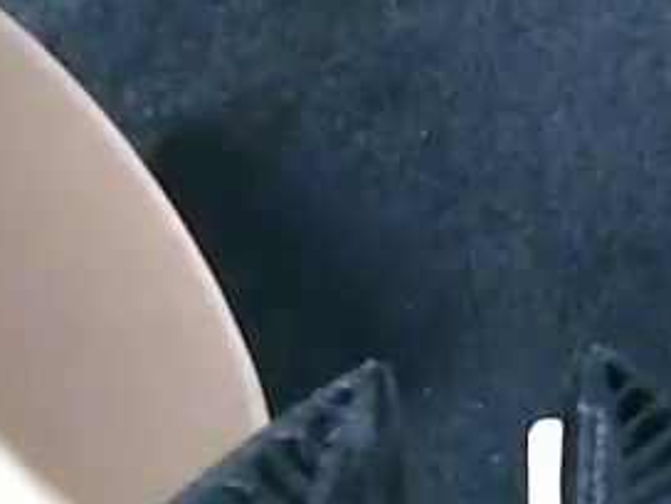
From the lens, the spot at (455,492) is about 6.1 in away.
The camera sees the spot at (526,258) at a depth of 6.0 in.
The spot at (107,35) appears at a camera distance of 6.5 in.
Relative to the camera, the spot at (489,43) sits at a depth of 6.1 in.
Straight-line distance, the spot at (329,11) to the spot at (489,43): 0.9 in.
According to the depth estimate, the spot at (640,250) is 5.9 in from the camera.
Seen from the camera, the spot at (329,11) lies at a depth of 6.3 in.
